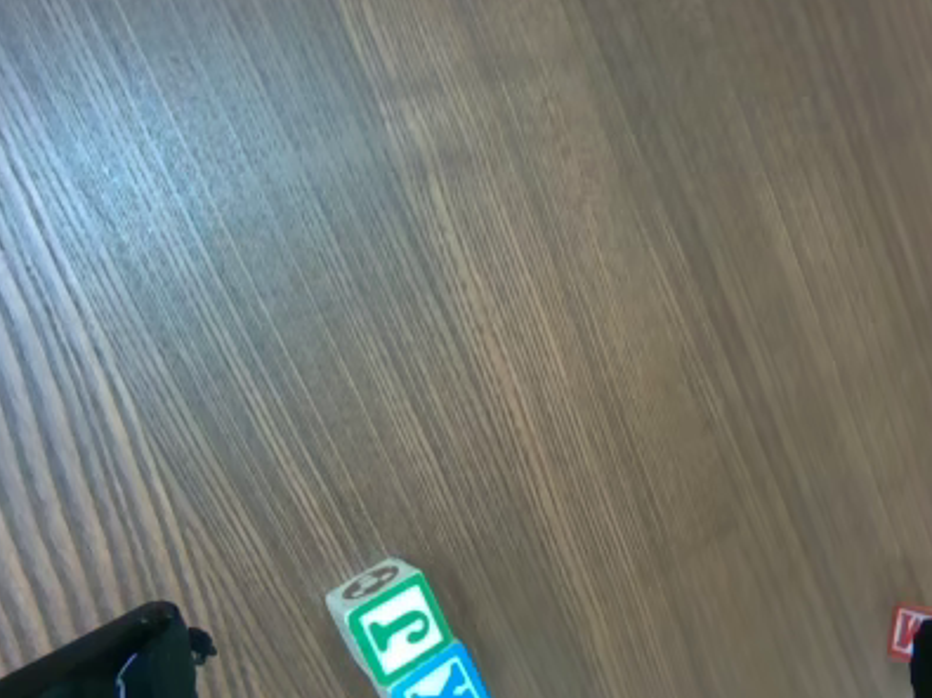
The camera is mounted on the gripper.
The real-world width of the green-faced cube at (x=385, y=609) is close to 3.2 centimeters.
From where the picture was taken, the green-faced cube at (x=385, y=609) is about 25.8 centimeters away.
